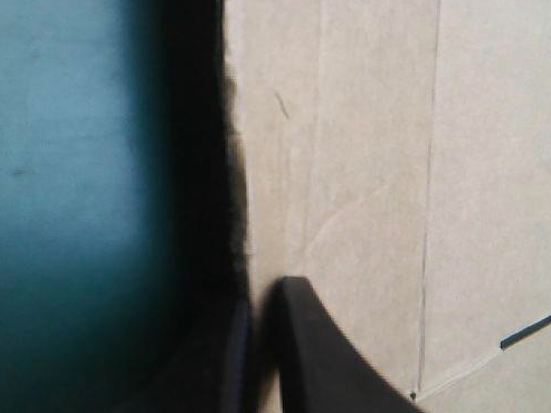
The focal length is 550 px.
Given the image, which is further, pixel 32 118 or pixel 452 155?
pixel 452 155

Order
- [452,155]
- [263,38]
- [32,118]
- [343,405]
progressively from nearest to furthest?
[343,405] → [32,118] → [263,38] → [452,155]

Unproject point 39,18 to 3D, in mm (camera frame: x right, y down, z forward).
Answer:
(-42, -34, 97)

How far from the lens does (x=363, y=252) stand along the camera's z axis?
0.540 ft

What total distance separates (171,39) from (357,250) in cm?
8.1

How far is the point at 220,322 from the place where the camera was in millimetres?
97

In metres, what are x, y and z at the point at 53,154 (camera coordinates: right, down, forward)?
(-0.042, -0.010, 0.103)

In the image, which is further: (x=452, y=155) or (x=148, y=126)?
(x=452, y=155)

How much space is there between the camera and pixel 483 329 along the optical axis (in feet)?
0.738

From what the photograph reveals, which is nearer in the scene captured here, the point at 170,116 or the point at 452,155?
the point at 170,116

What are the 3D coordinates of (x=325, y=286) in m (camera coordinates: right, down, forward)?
(0.014, 0.022, 0.154)

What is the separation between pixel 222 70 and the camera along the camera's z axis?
0.119 meters

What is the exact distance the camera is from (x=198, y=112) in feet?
0.403

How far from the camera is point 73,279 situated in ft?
0.358

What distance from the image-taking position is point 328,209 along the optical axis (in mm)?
150

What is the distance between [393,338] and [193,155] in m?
0.097

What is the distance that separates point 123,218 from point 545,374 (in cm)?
23.9

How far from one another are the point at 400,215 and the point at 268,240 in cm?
5.9

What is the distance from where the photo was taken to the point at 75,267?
0.357ft

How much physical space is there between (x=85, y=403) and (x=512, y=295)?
0.186 metres

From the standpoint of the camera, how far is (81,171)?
0.107 metres

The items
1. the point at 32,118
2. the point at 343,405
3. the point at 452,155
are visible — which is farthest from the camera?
the point at 452,155

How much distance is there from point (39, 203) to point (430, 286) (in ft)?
0.449
